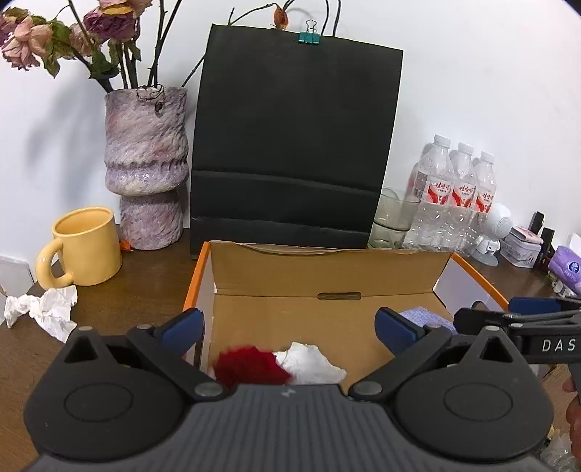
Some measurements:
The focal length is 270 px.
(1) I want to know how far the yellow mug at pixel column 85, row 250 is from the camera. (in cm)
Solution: Roughly 26.2 cm from the viewpoint.
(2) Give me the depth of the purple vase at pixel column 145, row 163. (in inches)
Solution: The camera is 12.1 in from the purple vase at pixel column 145, row 163.
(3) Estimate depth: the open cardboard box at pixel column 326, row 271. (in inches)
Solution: It's roughly 12.4 in from the lens.
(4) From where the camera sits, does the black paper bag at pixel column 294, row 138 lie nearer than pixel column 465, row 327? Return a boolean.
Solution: False
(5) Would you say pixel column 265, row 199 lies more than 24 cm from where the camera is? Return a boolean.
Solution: True
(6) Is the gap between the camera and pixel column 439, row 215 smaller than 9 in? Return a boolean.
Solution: False
